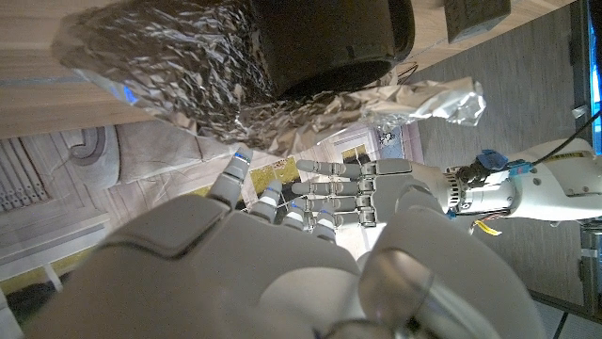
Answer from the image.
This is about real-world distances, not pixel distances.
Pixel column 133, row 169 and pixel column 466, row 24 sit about 70 cm from each other.
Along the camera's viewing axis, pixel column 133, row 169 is 51 cm out.
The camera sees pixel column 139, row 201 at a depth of 52 cm.
